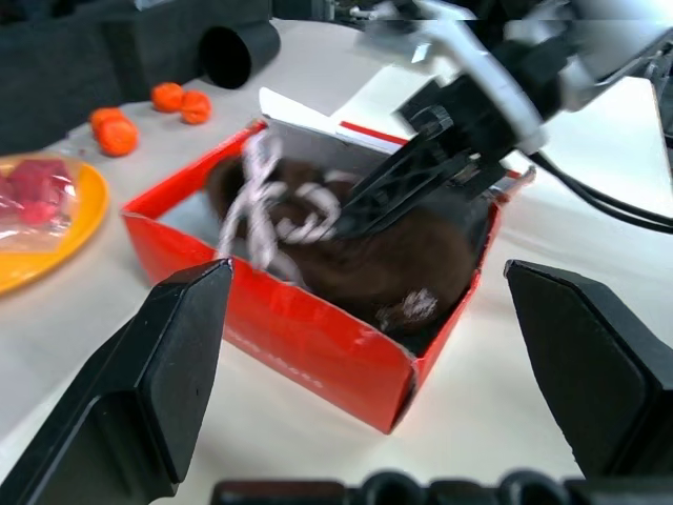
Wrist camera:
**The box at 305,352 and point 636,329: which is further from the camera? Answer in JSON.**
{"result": "box at 305,352"}

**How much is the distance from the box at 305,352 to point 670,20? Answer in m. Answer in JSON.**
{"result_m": 0.231}

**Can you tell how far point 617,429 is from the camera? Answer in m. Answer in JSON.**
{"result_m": 0.064}

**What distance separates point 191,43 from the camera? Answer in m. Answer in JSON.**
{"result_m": 0.540}

